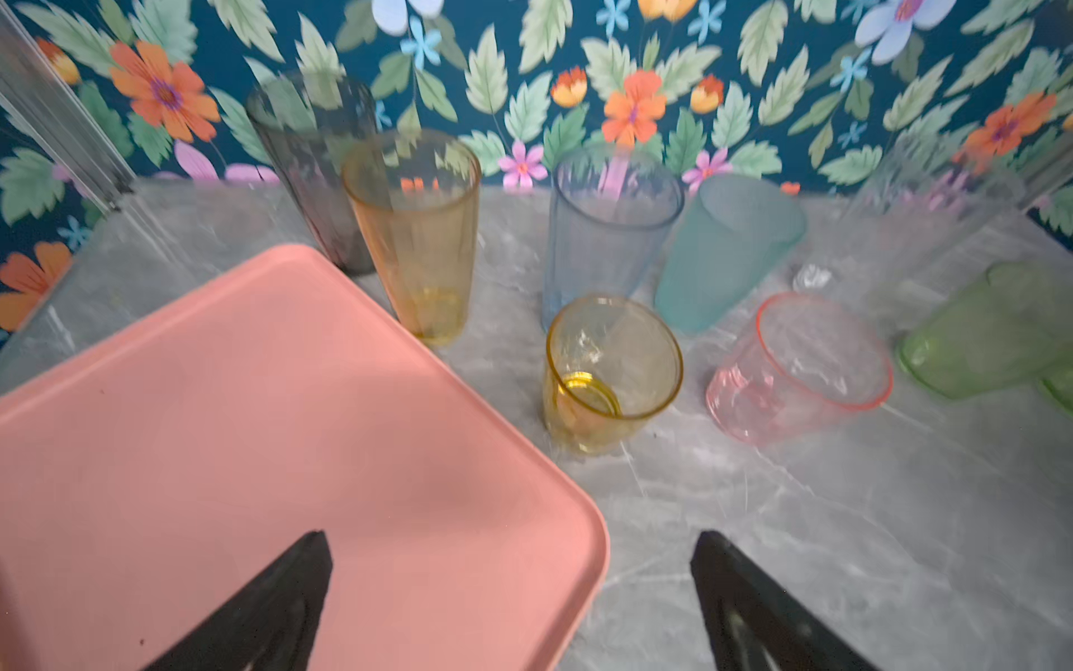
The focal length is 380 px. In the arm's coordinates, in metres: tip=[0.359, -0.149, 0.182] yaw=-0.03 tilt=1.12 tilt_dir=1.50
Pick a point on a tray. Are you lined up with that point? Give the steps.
Tray: pixel (262, 417)
Going straight down, the gripper lands at: (489, 611)
Gap right in the picture ~ -0.174 m
Gap up in the picture ~ 0.114 m
Picture right, in the arm's axes = (cos(yaw), sin(yaw)) = (cos(-0.03), sin(-0.03)) = (1.000, -0.030)
Picture up, in the arm's axes = (-sin(yaw), cos(yaw)) = (0.030, 1.000)
Move = gap right * picture right + gap up * picture up = -0.174 * (1.000, -0.030) + 0.114 * (0.030, 1.000) = (-0.171, 0.119) m
Target = tip + move = (0.359, -0.149) + (-0.171, 0.119) = (0.188, -0.030) m
Length of the move = sqrt((-0.171)**2 + 0.119**2) = 0.208 m
Lined up (within 0.02 m)? 0.208 >= 0.02, so no
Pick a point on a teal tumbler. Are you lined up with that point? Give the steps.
Teal tumbler: pixel (721, 234)
Going straight down, the gripper lands at: (489, 611)
Gap right in the picture ~ 0.151 m
Gap up in the picture ~ 0.197 m
Picture right, in the arm's axes = (cos(yaw), sin(yaw)) = (cos(-0.03), sin(-0.03)) = (1.000, -0.030)
Picture up, in the arm's axes = (-sin(yaw), cos(yaw)) = (0.030, 1.000)
Move = gap right * picture right + gap up * picture up = 0.151 * (1.000, -0.030) + 0.197 * (0.030, 1.000) = (0.157, 0.192) m
Target = tip + move = (0.359, -0.149) + (0.157, 0.192) = (0.516, 0.043) m
Length of the move = sqrt(0.157**2 + 0.192**2) = 0.248 m
Lined up (within 0.02 m)? 0.248 >= 0.02, so no
